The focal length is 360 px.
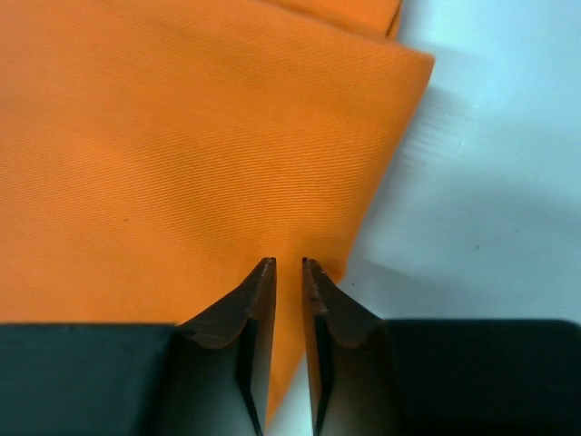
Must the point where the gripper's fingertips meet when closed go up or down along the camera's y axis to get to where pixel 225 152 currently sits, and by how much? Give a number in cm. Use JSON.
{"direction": "up", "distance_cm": 5.1}

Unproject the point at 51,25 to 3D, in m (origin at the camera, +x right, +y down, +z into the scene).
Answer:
(-0.116, -0.094, 0.174)

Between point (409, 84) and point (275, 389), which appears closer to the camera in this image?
point (409, 84)

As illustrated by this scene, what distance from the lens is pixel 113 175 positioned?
0.590 feet

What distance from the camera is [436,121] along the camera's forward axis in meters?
0.179

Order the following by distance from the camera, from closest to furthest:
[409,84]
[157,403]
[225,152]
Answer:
[157,403]
[409,84]
[225,152]

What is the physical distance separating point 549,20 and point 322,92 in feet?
0.365

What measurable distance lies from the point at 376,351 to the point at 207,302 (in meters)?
0.161

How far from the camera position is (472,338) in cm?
3.3

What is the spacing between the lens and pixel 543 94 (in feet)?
0.539

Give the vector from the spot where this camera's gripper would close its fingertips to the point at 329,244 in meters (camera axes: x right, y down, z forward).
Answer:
(0.019, -0.008, 0.019)

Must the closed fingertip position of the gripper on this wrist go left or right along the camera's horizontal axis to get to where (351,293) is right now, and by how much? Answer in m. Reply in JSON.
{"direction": "right", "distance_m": 0.036}

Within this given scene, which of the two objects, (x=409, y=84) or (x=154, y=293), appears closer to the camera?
(x=409, y=84)

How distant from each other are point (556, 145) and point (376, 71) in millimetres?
96

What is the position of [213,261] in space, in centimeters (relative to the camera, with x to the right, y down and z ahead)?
(-3.7, 2.2, 18.0)

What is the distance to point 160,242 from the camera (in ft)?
0.600

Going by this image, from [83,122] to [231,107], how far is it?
0.079m

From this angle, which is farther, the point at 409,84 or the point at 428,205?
the point at 428,205

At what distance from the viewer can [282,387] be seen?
18.3 centimetres

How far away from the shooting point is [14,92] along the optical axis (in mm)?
184

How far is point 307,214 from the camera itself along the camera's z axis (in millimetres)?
162

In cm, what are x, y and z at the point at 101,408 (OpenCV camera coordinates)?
(-1.5, 1.6, 2.9)

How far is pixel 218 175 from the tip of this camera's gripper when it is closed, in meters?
0.055

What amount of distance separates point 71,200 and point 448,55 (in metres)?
0.206

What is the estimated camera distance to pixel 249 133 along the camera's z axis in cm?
16.3

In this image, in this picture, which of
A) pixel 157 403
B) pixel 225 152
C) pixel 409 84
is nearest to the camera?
pixel 157 403

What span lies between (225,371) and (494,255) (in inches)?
6.69
